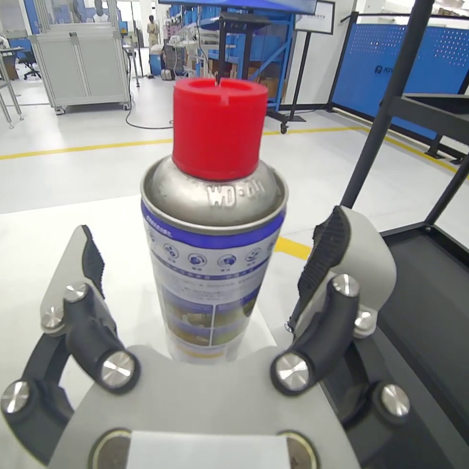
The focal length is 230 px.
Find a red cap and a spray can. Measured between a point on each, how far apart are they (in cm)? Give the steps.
Red cap: at (216, 121), depth ≈ 7.1 cm
Spray can: at (213, 204), depth ≈ 8.1 cm
Difference in the image plane ≈ 2.6 cm
Depth difference = 8.1 - 7.1 = 1.0 cm
Straight-line distance = √(difference in the image plane² + depth difference²) = √(2.6² + 1.0²) = 2.8 cm
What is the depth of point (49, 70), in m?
2.69
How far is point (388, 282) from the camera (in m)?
0.07
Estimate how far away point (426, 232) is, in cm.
60.9
